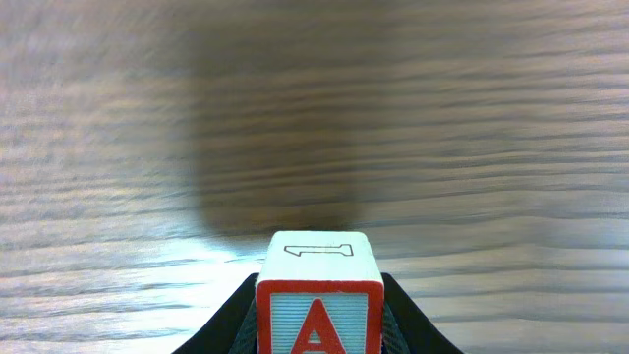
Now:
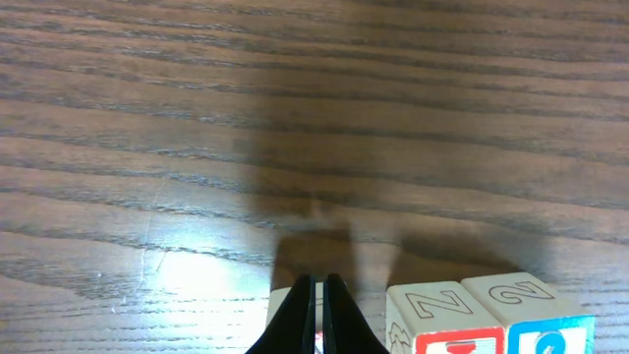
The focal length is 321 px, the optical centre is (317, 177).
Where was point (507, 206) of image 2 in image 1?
out of view
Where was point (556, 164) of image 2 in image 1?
out of view
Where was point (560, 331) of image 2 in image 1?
out of view
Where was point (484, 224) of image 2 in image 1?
out of view
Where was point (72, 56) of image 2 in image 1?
out of view
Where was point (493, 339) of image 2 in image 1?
out of view
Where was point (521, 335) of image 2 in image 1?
out of view
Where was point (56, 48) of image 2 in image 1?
out of view
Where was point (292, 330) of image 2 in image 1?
on the gripper
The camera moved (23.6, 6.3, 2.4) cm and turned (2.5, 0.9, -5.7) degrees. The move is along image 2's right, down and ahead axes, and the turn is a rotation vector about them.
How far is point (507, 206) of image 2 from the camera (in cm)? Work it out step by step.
Match in image 1: out of view, so can't triangulate
Depth ≈ 12.5 cm
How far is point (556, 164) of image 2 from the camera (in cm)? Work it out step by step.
Match in image 1: out of view, so can't triangulate
Depth ≈ 12.4 cm
